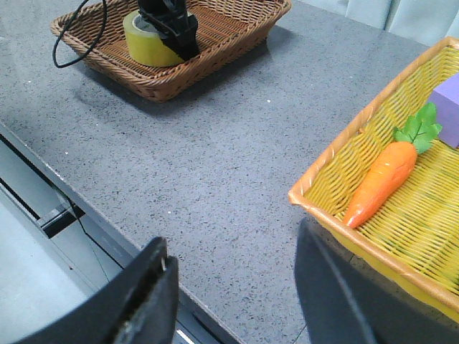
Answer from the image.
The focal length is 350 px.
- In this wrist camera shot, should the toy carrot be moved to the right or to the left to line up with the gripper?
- left
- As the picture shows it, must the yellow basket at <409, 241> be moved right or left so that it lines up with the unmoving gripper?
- left
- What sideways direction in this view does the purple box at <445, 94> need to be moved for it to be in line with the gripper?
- left
